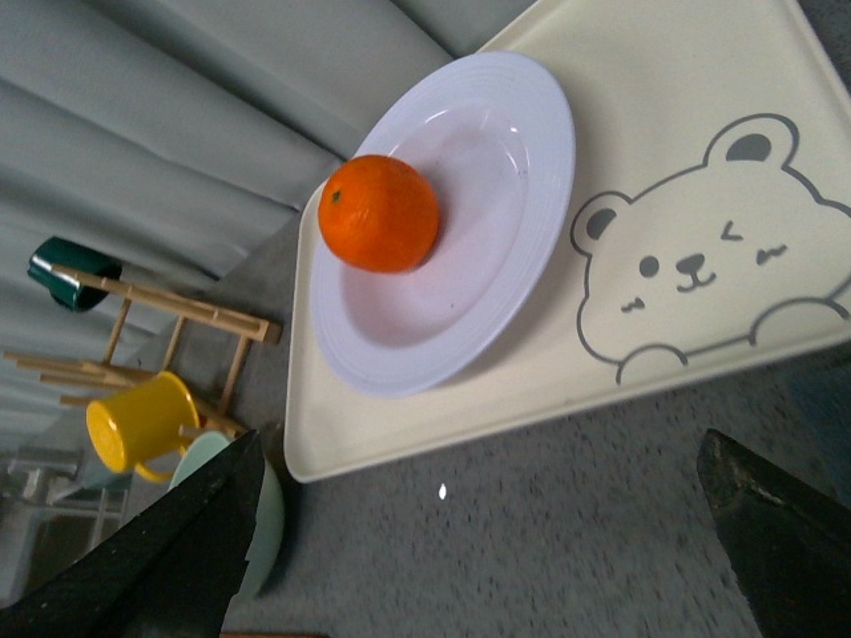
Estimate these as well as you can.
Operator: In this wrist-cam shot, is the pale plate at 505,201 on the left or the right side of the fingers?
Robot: right
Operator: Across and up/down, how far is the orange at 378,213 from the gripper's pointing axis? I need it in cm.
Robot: left 3.7 / down 3.0
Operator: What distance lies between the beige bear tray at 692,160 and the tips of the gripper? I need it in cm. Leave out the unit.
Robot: 20.3
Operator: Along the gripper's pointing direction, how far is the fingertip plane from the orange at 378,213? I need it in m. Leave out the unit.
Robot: 0.230
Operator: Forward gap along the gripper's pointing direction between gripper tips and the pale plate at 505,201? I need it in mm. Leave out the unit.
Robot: 239
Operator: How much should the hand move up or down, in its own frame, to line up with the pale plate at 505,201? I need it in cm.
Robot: down 2.6
